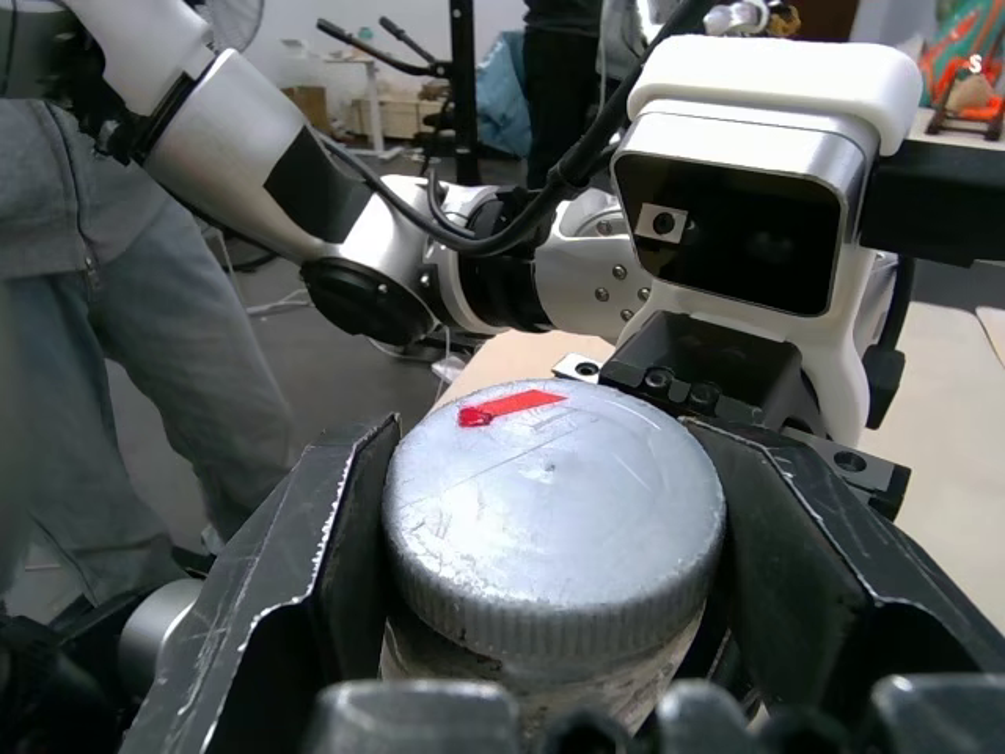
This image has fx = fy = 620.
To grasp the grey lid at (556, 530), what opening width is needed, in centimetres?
4.3 cm.
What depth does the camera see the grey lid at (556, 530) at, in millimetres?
76 mm.
